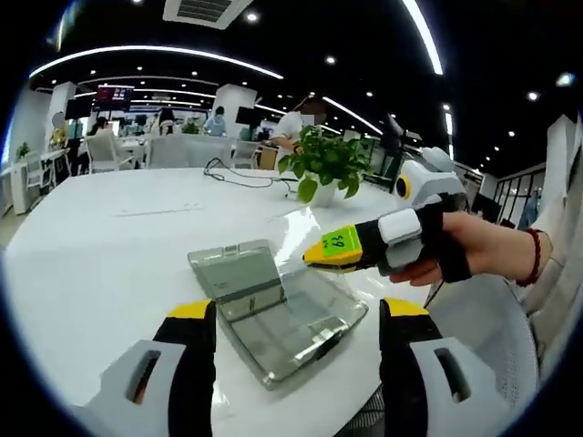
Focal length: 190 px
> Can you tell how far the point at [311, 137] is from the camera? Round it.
71 centimetres.
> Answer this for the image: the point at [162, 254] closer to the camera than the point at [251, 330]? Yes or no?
No.
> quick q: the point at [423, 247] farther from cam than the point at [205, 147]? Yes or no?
No.
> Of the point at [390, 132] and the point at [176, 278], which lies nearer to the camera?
The point at [176, 278].
